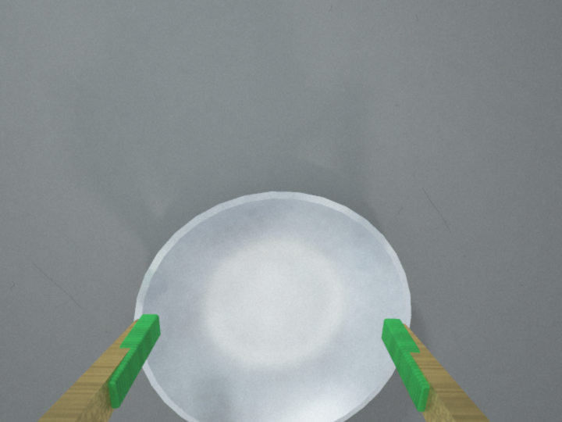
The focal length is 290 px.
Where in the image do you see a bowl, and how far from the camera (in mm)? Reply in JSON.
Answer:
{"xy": [272, 311], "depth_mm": 157}

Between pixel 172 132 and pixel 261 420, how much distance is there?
15.4 centimetres

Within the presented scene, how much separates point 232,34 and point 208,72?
0.066 feet

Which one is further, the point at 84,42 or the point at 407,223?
the point at 407,223

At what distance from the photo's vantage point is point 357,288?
0.154m

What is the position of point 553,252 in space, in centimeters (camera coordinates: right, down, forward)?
(16.2, 2.5, 17.2)

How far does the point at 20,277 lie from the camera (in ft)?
0.473

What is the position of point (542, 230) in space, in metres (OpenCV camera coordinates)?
(0.153, 0.012, 0.168)

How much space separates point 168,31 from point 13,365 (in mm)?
188

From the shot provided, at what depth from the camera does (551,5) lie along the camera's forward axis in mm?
143

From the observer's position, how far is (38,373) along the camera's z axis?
0.508 ft

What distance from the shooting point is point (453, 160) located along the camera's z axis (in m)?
0.154

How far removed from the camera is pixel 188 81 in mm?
134

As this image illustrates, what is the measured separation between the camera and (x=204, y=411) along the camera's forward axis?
0.145m

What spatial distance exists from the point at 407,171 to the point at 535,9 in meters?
0.099

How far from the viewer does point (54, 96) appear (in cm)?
13.0
